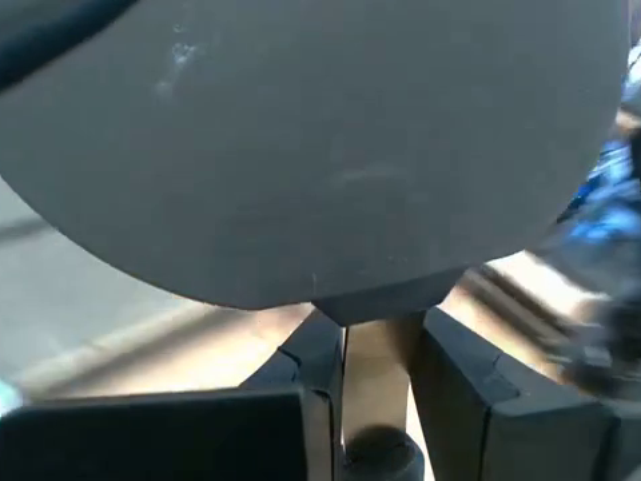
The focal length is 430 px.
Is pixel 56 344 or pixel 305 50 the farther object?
pixel 56 344

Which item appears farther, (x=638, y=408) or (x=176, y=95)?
(x=176, y=95)

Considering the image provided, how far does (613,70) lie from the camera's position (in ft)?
0.204

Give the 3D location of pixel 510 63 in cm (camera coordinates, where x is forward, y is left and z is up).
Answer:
(6.1, -2.7, 2.5)

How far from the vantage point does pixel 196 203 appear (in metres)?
0.064

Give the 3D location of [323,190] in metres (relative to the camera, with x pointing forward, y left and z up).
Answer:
(0.064, -0.001, 0.007)

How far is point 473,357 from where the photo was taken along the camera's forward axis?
7.1 cm

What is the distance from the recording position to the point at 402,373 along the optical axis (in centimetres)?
9.2

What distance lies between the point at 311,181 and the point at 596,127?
45 mm

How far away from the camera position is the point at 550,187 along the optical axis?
0.221ft

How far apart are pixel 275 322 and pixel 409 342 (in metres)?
0.500

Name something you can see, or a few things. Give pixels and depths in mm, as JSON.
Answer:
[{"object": "blade", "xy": [377, 377], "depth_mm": 90}]

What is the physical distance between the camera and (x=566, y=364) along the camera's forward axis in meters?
0.573

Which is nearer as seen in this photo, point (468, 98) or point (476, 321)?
point (468, 98)

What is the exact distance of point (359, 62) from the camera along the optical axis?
6.0 centimetres

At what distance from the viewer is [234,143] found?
6.2 centimetres

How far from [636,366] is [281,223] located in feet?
2.025
